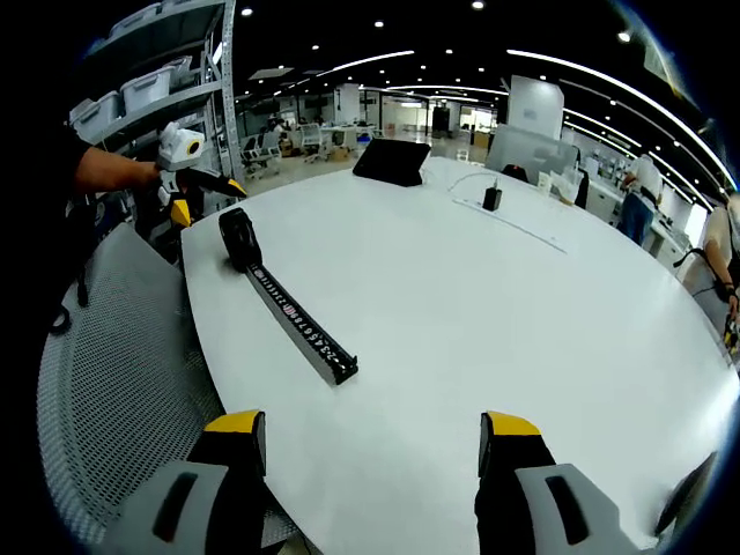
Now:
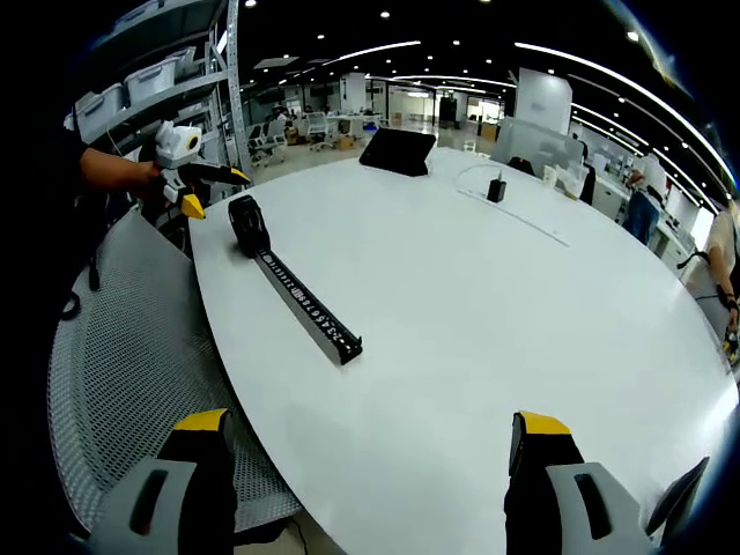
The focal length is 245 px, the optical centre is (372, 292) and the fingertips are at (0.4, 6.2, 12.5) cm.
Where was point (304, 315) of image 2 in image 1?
[297, 332]
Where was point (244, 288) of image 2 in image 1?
[235, 303]
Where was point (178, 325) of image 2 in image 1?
[168, 341]
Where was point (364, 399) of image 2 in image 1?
[360, 419]
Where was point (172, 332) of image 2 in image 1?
[162, 348]
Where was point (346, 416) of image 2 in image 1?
[341, 437]
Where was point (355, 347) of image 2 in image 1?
[350, 366]
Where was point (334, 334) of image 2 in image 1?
[328, 353]
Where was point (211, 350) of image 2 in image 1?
[201, 368]
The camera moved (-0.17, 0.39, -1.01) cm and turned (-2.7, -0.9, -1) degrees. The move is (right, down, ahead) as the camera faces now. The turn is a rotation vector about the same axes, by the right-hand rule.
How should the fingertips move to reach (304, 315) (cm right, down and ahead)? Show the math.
In image 1: (297, 332)
Lens distortion: small
Corrected for the turn = (297, 332) rotated by (2.7, 0.9, 1) degrees = (301, 319)
Shift in y = 319 - 315 = 4 px, too small to triangulate
Estimated depth ≈ 25.1 cm
Right of the camera ≈ -7.2 cm
Down from the camera ≈ 2.3 cm
From the fingertips = (right, down, depth) - fingertips = (-7.2, 2.3, 25.1) - (0.4, 6.2, 12.5) = (-7.6, -3.9, 12.6) cm
Is that point where the fingertips would close? no
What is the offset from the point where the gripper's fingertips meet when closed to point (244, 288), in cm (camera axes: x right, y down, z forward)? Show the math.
In image 1: (235, 303)
Lens distortion: too large to triangulate
Estimated depth ≈ 28.8 cm
Right of the camera ≈ -16.7 cm
Down from the camera ≈ -0.6 cm
From the fingertips = (right, down, depth) - fingertips = (-16.7, -0.6, 28.8) - (0.4, 6.2, 12.5) = (-17.1, -6.8, 16.3) cm
Is that point where the fingertips would close? no
